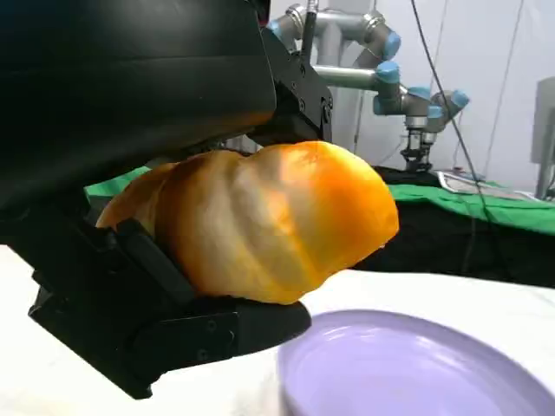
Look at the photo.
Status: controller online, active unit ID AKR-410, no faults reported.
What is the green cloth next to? The green cloth is next to the black cloth behind the white table.
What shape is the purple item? Round, with a raised rim.
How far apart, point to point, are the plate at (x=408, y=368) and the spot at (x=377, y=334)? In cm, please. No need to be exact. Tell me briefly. I get 4 cm.
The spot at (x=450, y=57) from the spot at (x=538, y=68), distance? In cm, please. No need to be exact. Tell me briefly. roughly 43 cm
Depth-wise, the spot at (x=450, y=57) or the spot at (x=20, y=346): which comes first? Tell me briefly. The spot at (x=20, y=346) is the nearer one.
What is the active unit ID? The active unit ID is AKR-410.
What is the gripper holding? The gripper is holding a golden-brown bread roll.
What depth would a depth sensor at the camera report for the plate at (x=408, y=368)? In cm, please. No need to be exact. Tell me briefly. Approximately 29 cm.
